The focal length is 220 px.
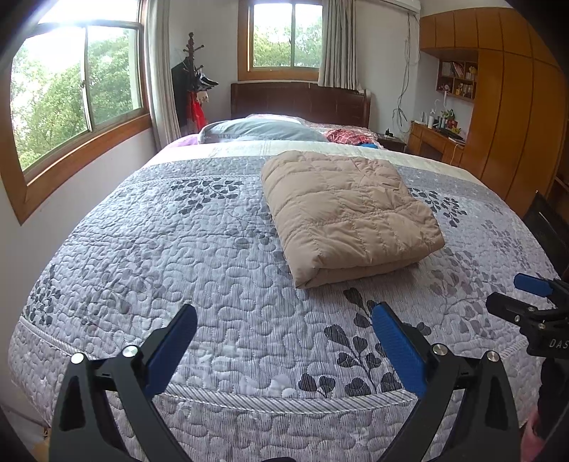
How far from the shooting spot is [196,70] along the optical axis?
160.9cm

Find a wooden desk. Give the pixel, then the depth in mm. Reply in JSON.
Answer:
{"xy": [433, 142], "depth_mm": 1968}

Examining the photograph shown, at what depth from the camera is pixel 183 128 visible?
72.79 inches

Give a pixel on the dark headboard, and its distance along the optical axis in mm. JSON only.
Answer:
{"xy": [298, 103], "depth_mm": 2294}

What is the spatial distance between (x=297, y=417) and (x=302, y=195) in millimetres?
271

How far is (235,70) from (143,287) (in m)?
2.884

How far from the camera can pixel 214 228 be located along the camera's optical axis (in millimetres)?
363

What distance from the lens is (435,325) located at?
0.740 ft

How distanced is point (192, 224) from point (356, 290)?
0.972ft

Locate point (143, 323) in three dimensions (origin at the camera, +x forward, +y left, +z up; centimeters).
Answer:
(22.3, 18.0, -10.5)

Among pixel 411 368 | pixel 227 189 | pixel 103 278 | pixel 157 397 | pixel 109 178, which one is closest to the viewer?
pixel 411 368

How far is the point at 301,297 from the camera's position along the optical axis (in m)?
0.266

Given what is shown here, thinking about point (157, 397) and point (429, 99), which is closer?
point (157, 397)

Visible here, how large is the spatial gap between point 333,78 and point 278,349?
9.348ft

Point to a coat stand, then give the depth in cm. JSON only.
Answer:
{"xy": [194, 81], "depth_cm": 162.6}

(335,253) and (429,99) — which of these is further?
(429,99)

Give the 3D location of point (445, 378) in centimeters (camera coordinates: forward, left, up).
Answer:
(4.7, -5.4, -4.6)

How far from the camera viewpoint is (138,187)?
0.496 metres

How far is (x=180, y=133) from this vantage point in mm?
1769

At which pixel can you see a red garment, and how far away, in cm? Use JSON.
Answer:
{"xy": [348, 135], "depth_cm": 159.5}

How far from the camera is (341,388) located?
0.593 feet

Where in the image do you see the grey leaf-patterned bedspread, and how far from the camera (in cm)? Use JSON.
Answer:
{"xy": [177, 249], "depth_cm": 32.5}
